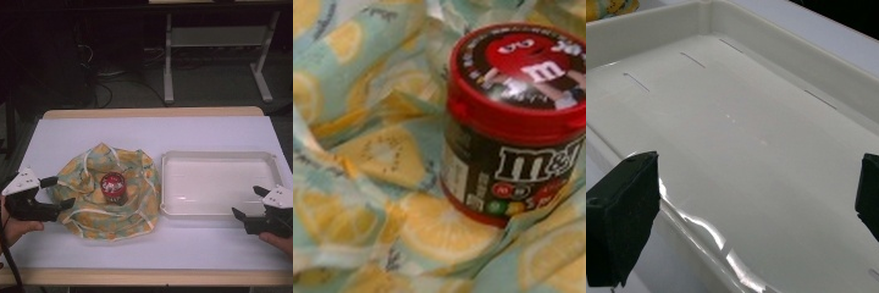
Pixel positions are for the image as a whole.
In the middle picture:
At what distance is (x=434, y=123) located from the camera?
0.258 metres

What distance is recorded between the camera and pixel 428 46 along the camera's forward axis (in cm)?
24.3

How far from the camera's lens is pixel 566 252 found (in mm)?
147

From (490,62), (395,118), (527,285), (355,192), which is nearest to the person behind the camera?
(527,285)

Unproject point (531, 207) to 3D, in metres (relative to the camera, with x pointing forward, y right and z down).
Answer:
(0.211, 0.042, 0.029)

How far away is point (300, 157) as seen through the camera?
16.9 cm

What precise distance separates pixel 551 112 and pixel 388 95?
0.343 feet

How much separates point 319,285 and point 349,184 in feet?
0.122

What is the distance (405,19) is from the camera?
0.738 feet

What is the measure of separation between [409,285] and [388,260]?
40 mm

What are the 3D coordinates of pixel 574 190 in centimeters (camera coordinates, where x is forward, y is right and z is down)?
(22.6, 6.6, 2.2)

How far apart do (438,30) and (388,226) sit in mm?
110

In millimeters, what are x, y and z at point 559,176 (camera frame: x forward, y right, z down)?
(203, 53, 14)

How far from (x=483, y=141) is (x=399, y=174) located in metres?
0.059

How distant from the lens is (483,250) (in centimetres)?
20.9

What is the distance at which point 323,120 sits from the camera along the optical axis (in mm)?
212

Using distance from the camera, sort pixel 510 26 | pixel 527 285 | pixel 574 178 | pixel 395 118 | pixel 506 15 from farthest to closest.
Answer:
pixel 506 15 → pixel 395 118 → pixel 574 178 → pixel 510 26 → pixel 527 285

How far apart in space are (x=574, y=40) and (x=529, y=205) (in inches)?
2.96

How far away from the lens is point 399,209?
0.200m

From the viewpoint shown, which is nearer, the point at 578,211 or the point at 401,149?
the point at 578,211

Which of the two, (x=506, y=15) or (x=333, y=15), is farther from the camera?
(x=506, y=15)

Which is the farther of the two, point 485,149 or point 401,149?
point 401,149

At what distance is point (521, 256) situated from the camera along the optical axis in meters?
0.156
